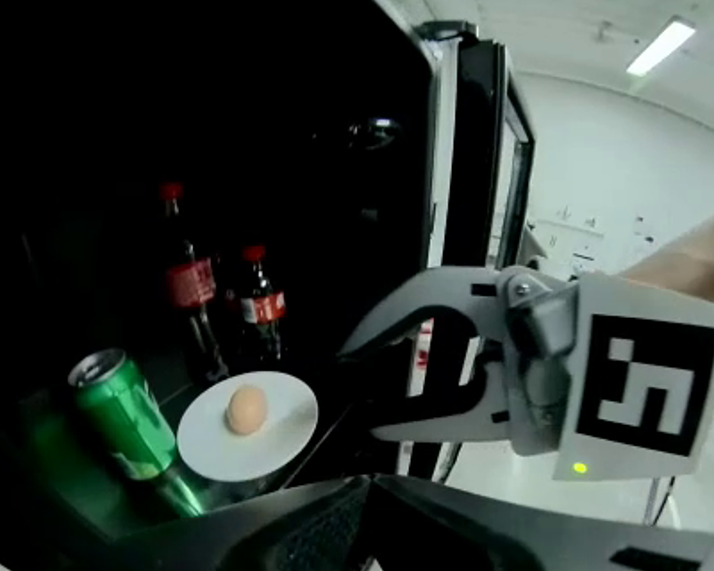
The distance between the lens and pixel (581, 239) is 2.940 meters.
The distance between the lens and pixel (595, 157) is 2.729 meters.
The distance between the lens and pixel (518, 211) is 0.546 meters.
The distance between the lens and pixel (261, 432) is 0.233 meters.
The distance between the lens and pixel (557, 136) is 2.906 meters.
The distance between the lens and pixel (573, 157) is 2.872 meters.
